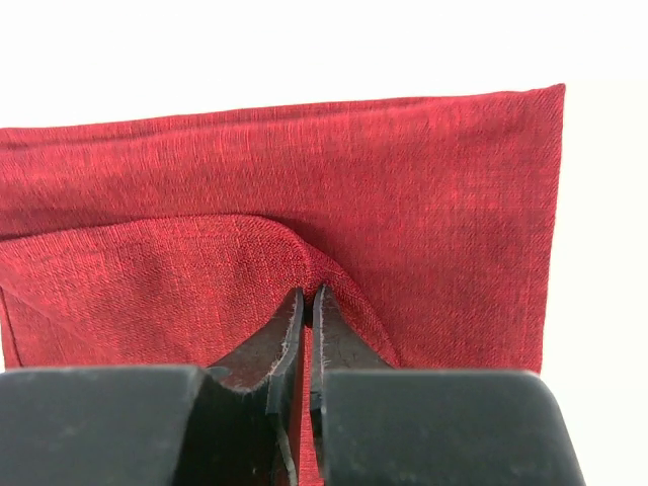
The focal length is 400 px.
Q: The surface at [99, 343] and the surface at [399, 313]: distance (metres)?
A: 0.138
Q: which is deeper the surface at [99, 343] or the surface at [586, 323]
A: surface at [99, 343]
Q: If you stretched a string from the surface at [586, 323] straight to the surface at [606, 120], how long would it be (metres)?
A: 0.077
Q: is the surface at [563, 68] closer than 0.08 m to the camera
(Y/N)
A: N
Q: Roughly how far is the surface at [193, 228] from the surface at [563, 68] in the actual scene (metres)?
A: 0.148
